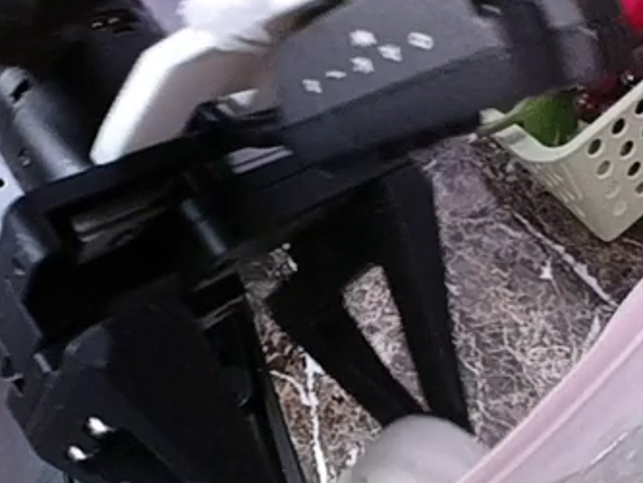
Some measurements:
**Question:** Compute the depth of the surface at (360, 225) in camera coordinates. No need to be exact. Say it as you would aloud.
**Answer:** seven inches

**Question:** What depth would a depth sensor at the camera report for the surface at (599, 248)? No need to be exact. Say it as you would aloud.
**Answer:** thirteen inches

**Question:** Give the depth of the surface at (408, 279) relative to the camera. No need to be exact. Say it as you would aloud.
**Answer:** six inches

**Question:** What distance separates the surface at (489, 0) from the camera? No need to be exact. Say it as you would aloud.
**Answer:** three inches

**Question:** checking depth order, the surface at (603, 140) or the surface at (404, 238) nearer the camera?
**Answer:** the surface at (404, 238)

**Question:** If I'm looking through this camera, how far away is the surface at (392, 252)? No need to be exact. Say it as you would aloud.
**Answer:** six inches

